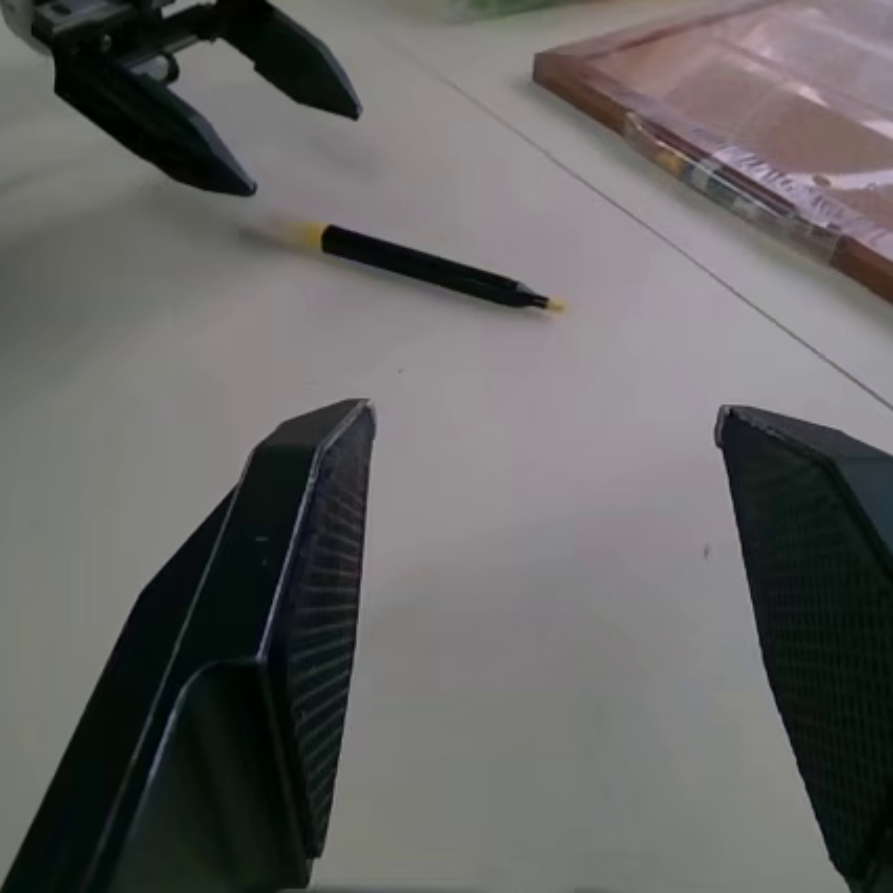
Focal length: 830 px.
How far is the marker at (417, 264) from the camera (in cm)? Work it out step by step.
Actual size ~ 14.6 cm
Endpoints: (261, 220), (563, 307)
Apparent size = sqrt((563 - 261)**2 + (307 - 220)**2) = 314 px
Depth = focal length * actual size / apparent size = 830 * 14.6 / 314 = 38.6 cm
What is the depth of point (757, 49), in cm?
52.7
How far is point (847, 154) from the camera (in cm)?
43.4
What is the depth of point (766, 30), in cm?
55.0
